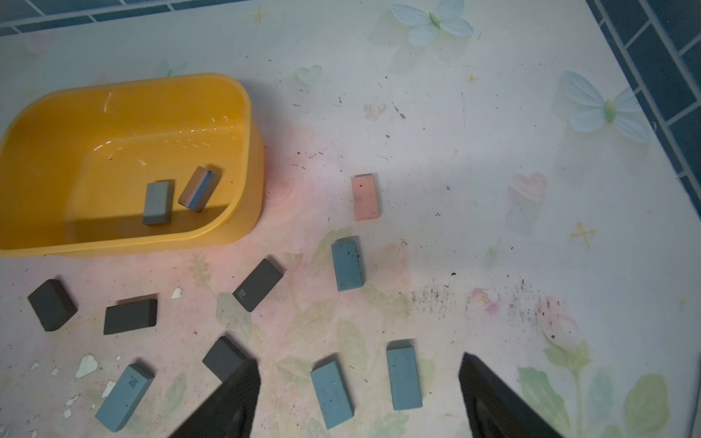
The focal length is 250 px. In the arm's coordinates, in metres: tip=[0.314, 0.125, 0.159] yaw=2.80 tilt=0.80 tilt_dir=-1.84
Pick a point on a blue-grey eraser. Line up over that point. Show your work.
Blue-grey eraser: at (405, 387)
Going straight down, the gripper lands at: (366, 337)
Error right in the image ≈ 0.034 m
Error up in the image ≈ -0.036 m
Image right, in the arm's axes = (cos(yaw), sin(yaw)) = (cos(2.80), sin(2.80)) = (-0.942, 0.335)
Image up, in the arm's axes = (-sin(yaw), cos(yaw)) = (-0.335, -0.942)
Move = error right × image right + error up × image up = 0.034 × (-0.942, 0.335) + (-0.036) × (-0.335, -0.942) = (-0.020, 0.045) m
Target = tip + move = (0.314, 0.125) + (-0.020, 0.045) = (0.294, 0.170) m
Distance to move = √((-0.020)² + 0.045²) = 0.049 m
Lined up to begin with (within 0.02 m)? 0.049 ≥ 0.02, so no
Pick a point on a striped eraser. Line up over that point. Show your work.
Striped eraser: at (200, 186)
Going straight down, the gripper lands at: (366, 337)
Error right in the image ≈ -0.176 m
Error up in the image ≈ 0.141 m
Image right, in the arm's axes = (cos(yaw), sin(yaw)) = (cos(2.80), sin(2.80)) = (-0.942, 0.335)
Image up, in the arm's axes = (-sin(yaw), cos(yaw)) = (-0.335, -0.942)
Move = error right × image right + error up × image up = -0.176 × (-0.942, 0.335) + 0.141 × (-0.335, -0.942) = (0.119, -0.192) m
Target = tip + move = (0.314, 0.125) + (0.119, -0.192) = (0.433, -0.067) m
Distance to move = √(0.119² + (-0.192)²) = 0.226 m
Lined up to begin with (within 0.02 m)? 0.226 ≥ 0.02, so no
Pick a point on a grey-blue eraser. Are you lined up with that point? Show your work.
Grey-blue eraser: at (120, 403)
Going straight down, the gripper lands at: (366, 337)
Error right in the image ≈ -0.221 m
Error up in the image ≈ -0.053 m
Image right, in the arm's axes = (cos(yaw), sin(yaw)) = (cos(2.80), sin(2.80)) = (-0.942, 0.335)
Image up, in the arm's axes = (-sin(yaw), cos(yaw)) = (-0.335, -0.942)
Move = error right × image right + error up × image up = -0.221 × (-0.942, 0.335) + (-0.053) × (-0.335, -0.942) = (0.226, -0.024) m
Target = tip + move = (0.314, 0.125) + (0.226, -0.024) = (0.540, 0.101) m
Distance to move = √(0.226² + (-0.024)²) = 0.227 m
Lined up (within 0.02 m)? 0.227 ≥ 0.02, so no
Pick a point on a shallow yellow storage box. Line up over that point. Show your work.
Shallow yellow storage box: at (93, 142)
Going straight down, the gripper lands at: (366, 337)
Error right in the image ≈ -0.326 m
Error up in the image ≈ 0.201 m
Image right, in the arm's axes = (cos(yaw), sin(yaw)) = (cos(2.80), sin(2.80)) = (-0.942, 0.335)
Image up, in the arm's axes = (-sin(yaw), cos(yaw)) = (-0.335, -0.942)
Move = error right × image right + error up × image up = -0.326 × (-0.942, 0.335) + 0.201 × (-0.335, -0.942) = (0.240, -0.299) m
Target = tip + move = (0.314, 0.125) + (0.240, -0.299) = (0.554, -0.174) m
Distance to move = √(0.240² + (-0.299)²) = 0.383 m
Lined up to begin with (within 0.02 m)? 0.383 ≥ 0.02, so no
